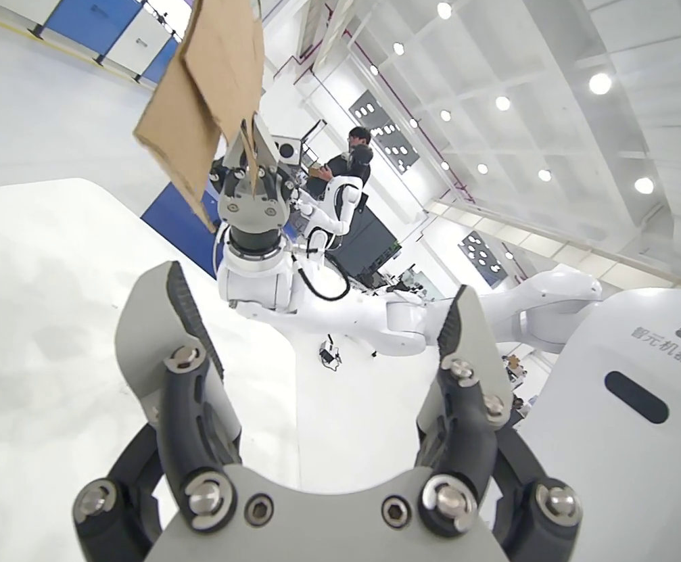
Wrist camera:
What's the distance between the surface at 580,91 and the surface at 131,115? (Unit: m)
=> 4.94
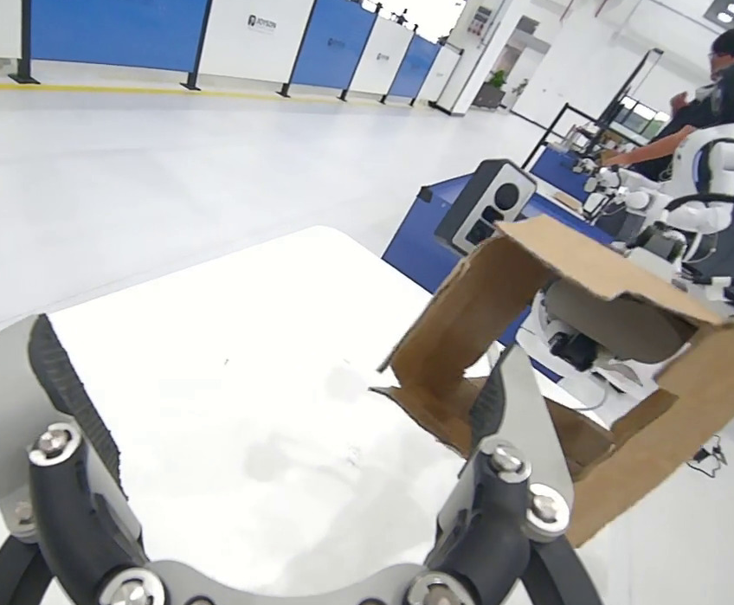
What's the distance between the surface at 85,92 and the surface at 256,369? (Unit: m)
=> 3.06
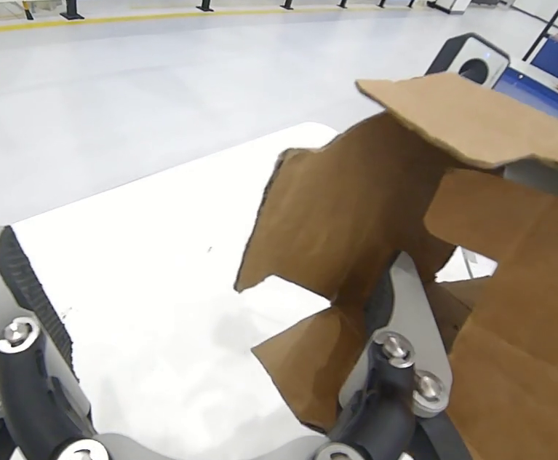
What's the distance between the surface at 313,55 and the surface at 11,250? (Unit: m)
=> 3.64
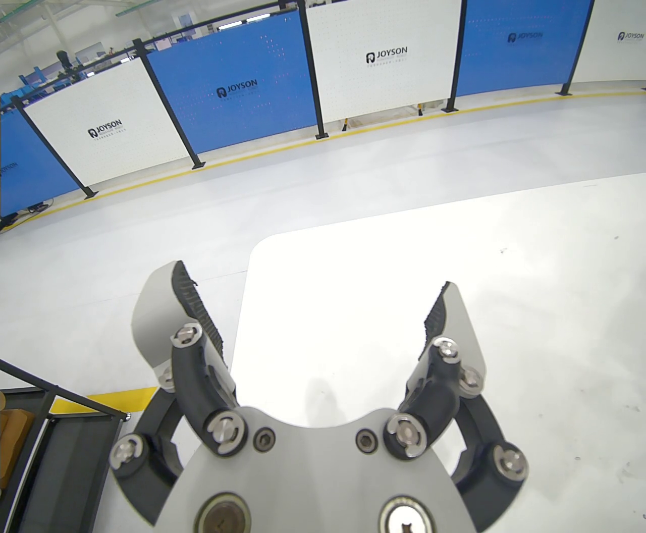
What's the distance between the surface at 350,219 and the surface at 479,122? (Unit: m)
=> 1.91
